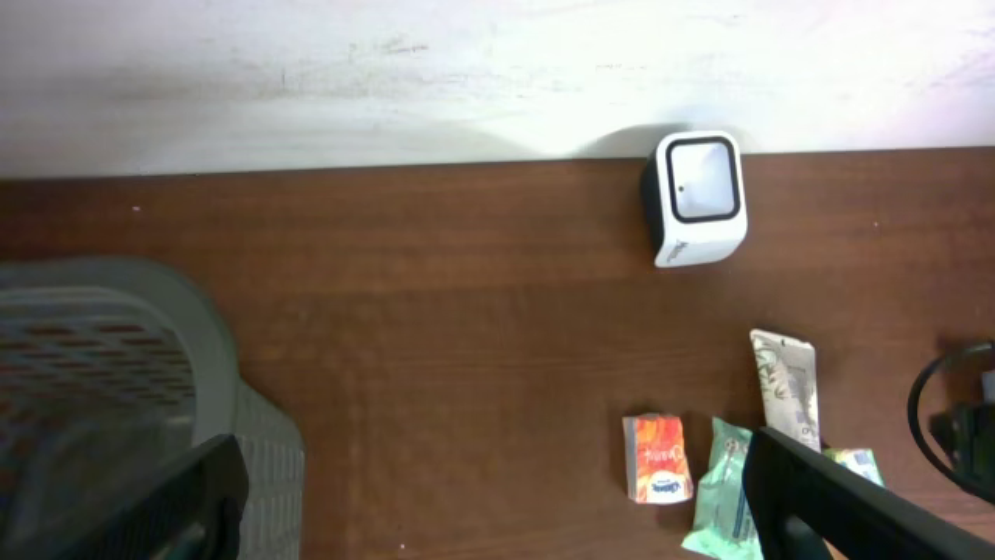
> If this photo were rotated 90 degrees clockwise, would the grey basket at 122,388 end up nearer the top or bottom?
top
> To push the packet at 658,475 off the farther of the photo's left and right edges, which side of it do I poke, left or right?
right
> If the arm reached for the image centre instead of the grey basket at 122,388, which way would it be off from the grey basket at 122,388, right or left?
right
